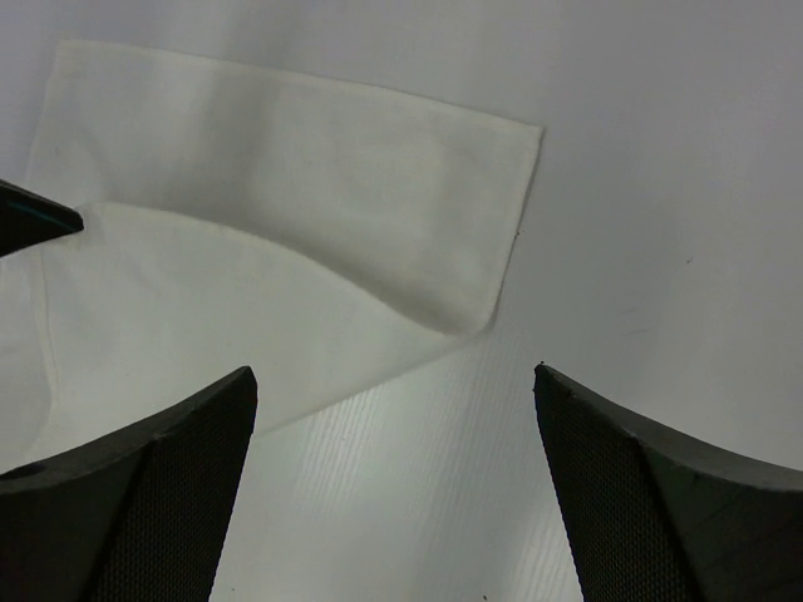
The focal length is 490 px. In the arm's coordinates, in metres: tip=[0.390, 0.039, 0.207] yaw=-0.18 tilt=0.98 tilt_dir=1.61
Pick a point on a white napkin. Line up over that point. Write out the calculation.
White napkin: pixel (378, 200)
Going straight down, the gripper lands at: (485, 352)
Gap right in the image ~ -0.076 m
Gap up in the image ~ 0.114 m
Image right, in the arm's axes = (cos(yaw), sin(yaw)) = (cos(-0.18), sin(-0.18)) = (0.984, -0.179)
Image up, in the arm's axes = (-sin(yaw), cos(yaw)) = (0.179, 0.984)
Move = gap right * image right + gap up * image up = -0.076 * (0.984, -0.179) + 0.114 * (0.179, 0.984) = (-0.054, 0.126) m
Target = tip + move = (0.390, 0.039) + (-0.054, 0.126) = (0.336, 0.165) m
Distance to move = sqrt((-0.054)**2 + 0.126**2) = 0.137 m
Lined up before moving (within 0.02 m)? 0.137 >= 0.02, so no
